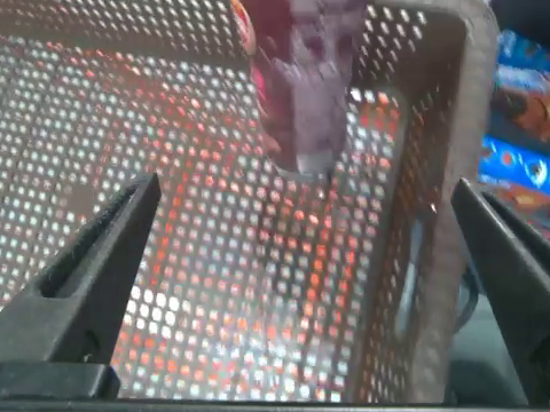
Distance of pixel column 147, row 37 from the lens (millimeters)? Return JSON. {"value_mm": 327}
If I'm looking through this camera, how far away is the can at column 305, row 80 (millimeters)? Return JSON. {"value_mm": 162}
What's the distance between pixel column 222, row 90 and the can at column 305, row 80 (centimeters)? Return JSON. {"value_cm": 18}
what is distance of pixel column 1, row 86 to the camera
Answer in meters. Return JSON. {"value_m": 0.35}
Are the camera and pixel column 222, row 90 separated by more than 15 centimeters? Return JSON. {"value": true}
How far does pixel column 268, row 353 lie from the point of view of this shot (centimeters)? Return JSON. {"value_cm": 27}
